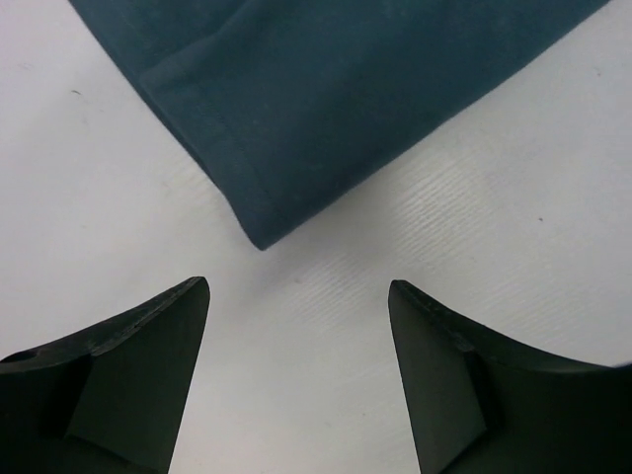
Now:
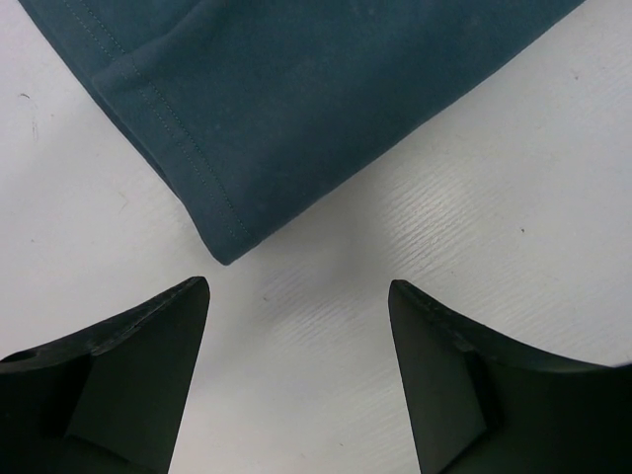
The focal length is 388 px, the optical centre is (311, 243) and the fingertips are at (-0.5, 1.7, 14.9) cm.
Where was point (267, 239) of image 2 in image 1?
[300, 227]
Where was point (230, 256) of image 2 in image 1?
[266, 242]
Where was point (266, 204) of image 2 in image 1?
[301, 195]
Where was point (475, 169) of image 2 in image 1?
[497, 161]
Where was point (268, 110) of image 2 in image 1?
[303, 107]
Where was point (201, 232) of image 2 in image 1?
[240, 220]
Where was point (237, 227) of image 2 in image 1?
[274, 216]
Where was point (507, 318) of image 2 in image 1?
[522, 301]
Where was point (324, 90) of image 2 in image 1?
[357, 88]
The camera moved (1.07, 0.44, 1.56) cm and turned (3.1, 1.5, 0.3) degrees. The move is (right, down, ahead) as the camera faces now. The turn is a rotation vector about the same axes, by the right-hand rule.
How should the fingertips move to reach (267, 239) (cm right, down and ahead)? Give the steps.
In image 1: (300, 227)
Lens distortion: small
Without the rotation = (300, 227) rotated by (-3.1, -1.5, -0.3) degrees = (290, 248)
Parallax in x = 290 - 267 = 23 px
Pixels from centre = 290 - 311 = -21 px
Depth = (focal length · move right - pixels from centre · move ahead) / parallax = (388 · 1.07 - (-21) · 1.56) / 23 = (415.16 - (-32.76)) / 23 = 447.92 / 23 = 19.5 cm
Right of the camera = (x - centre x) · depth / focal length = (267 - 311) · 19.5 / 388 = -2.2 cm
Down from the camera = (y - centre y) · depth / focal length = (239 - 243) · 19.5 / 388 = -0.2 cm
From the fingertips = (right, down, depth) - fingertips = (-2.2, -0.2, 19.5) - (-0.5, 1.7, 14.9) = (-1.7, -1.9, 4.6) cm
Between the fingers? no
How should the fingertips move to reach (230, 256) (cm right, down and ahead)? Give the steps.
In image 1: (266, 242)
Lens distortion: small
Without the rotation = (266, 242) rotated by (-3.1, -1.5, -0.3) degrees = (256, 263)
Parallax in x = 256 - 230 = 26 px
Pixels from centre = 256 - 311 = -55 px
Depth = (focal length · move right - pixels from centre · move ahead) / parallax = (388 · 1.07 - (-55) · 1.56) / 26 = (415.16 - (-85.8)) / 26 = 500.96 / 26 = 19.3 cm
Right of the camera = (x - centre x) · depth / focal length = (230 - 311) · 19.3 / 388 = -4.0 cm
Down from the camera = (y - centre y) · depth / focal length = (256 - 243) · 19.3 / 388 = 0.6 cm
From the fingertips = (right, down, depth) - fingertips = (-4.0, 0.6, 19.3) - (-0.5, 1.7, 14.9) = (-3.5, -1.1, 4.4) cm
Between the fingers? no
